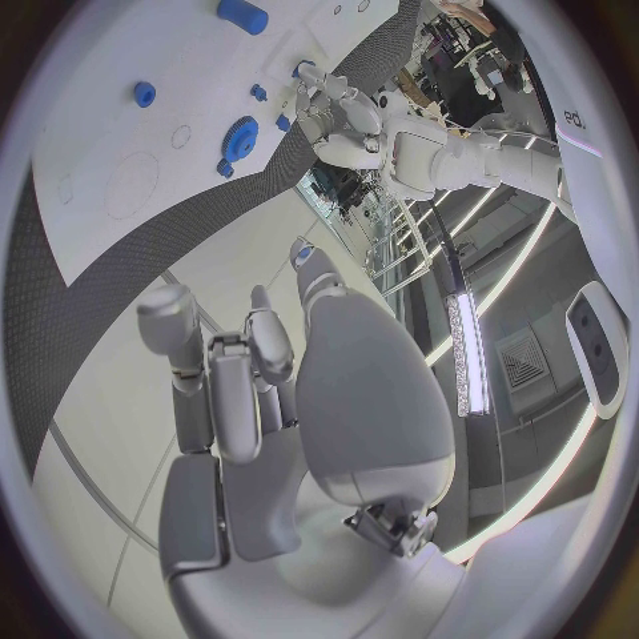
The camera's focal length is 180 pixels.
So is the spot at (225, 258) further from the camera than 40 cm, would you say? (Y/N) Y
quick q: the spot at (188, 233) under 20 cm from the cam? (Y/N) N
Camera distance of the spot at (465, 373)? Answer in centimetres. No need to be exact. ~50 cm
Say whether the spot at (321, 169) is located less than 100 cm from the camera that shot this. (Y/N) N
Camera-to-spot at (349, 176) range? Answer in centimetres. No need to be exact. ~180 cm
The spot at (238, 305): less than 84 cm from camera? (Y/N) N
